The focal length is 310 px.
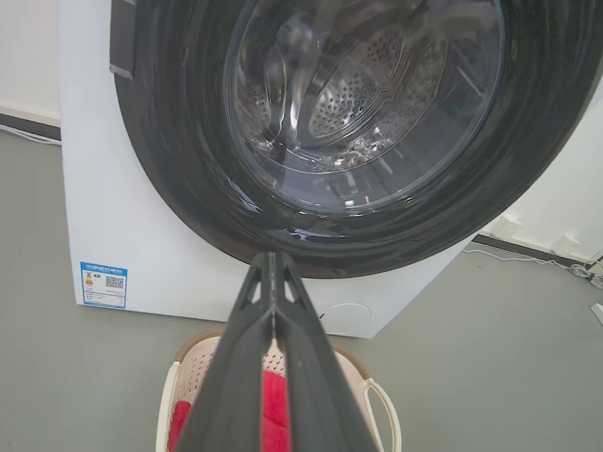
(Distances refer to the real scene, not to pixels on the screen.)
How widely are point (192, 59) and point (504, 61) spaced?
334 mm

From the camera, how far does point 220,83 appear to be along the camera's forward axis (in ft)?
1.064

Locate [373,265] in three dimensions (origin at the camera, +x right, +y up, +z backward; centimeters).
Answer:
(10.6, -5.9, -46.9)

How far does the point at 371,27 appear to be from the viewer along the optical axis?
1.090 ft

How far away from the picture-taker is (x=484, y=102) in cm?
38.8

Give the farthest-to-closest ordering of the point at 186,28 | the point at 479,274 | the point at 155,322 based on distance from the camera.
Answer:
the point at 479,274 → the point at 155,322 → the point at 186,28

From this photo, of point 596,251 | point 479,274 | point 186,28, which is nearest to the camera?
point 186,28

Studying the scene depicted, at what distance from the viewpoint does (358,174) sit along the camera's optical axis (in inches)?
17.31

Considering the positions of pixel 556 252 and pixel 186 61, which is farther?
pixel 556 252

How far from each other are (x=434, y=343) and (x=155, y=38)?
34.31 inches

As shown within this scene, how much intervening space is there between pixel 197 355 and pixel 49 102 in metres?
0.975

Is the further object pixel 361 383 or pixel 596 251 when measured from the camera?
pixel 596 251

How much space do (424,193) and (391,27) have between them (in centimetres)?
21.5

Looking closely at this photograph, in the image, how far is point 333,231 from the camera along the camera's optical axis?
44.7cm

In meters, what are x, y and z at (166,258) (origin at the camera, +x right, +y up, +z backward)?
(-0.204, -0.049, -0.450)

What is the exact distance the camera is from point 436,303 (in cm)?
96.8

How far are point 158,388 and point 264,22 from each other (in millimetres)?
521

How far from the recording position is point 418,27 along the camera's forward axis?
34.1cm

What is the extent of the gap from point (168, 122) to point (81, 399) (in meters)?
0.414

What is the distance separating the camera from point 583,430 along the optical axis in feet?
2.604

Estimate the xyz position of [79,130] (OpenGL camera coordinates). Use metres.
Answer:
(-0.243, 0.106, -0.320)

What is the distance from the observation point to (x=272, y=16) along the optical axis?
0.299 meters

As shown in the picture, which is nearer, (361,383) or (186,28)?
(186,28)
